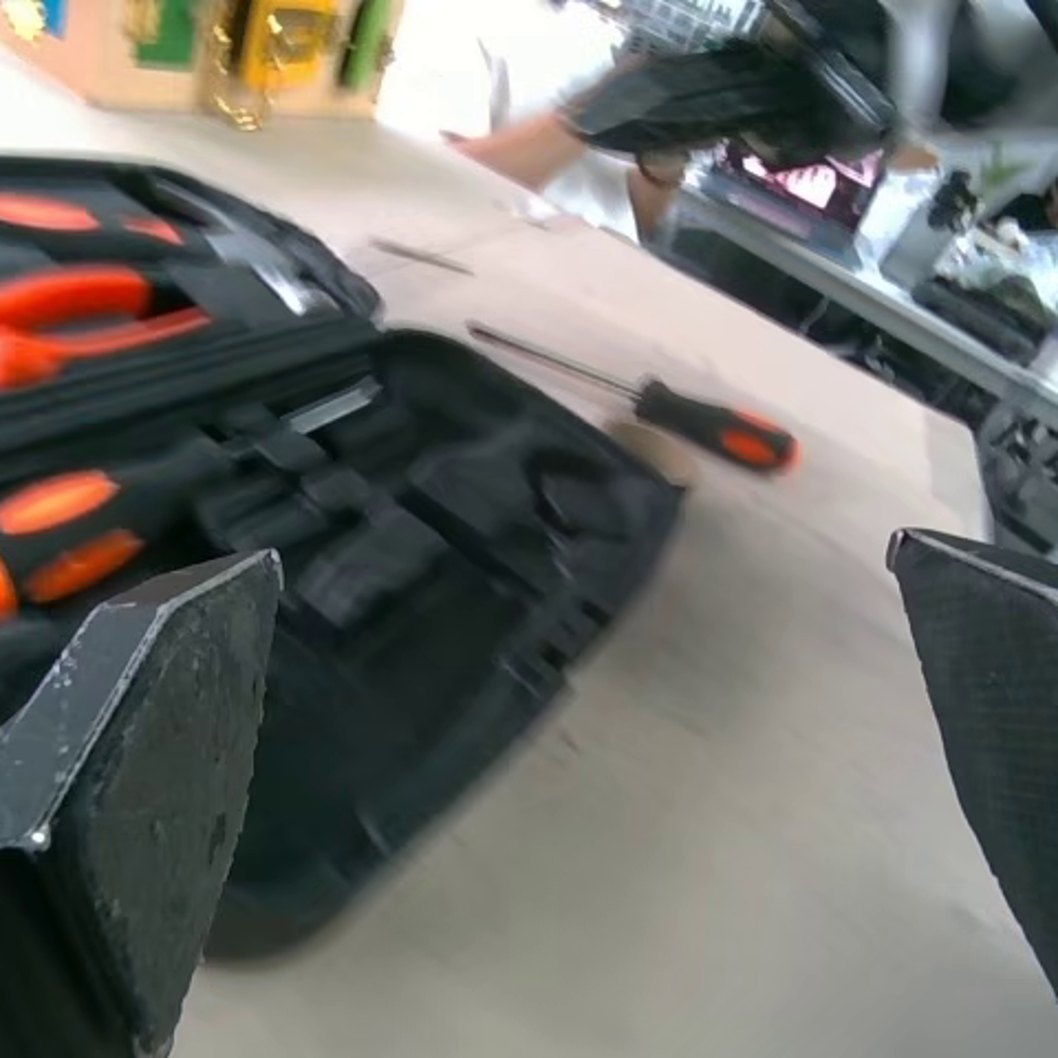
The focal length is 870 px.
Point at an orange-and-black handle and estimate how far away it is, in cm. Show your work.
Location: (60, 534)
Edge pixels: (57, 477), (95, 583)
Size in the image = √((95 - 57)² + (583 - 477)²) = 113 px
Real size ≈ 2.7 cm
Depth = focal length · real size / size in the image = 870 · 2.7 / 113 = 20.8 cm
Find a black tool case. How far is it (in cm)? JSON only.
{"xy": [525, 527], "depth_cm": 28.6}
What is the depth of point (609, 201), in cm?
101.2
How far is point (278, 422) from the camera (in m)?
0.270
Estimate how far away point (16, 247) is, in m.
0.278
